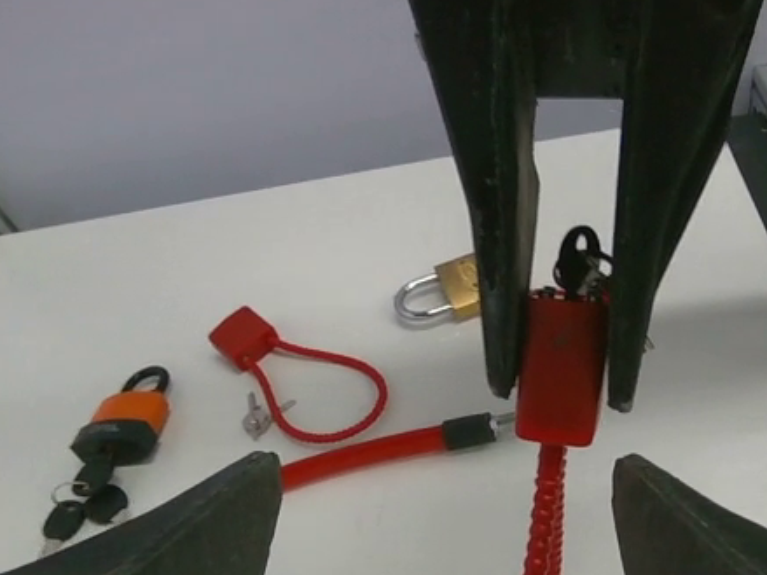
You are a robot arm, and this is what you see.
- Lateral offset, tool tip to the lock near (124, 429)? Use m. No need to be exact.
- 0.19 m left.
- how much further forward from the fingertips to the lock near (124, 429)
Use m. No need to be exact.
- ~0.15 m.
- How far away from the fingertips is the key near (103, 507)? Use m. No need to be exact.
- ~0.30 m.
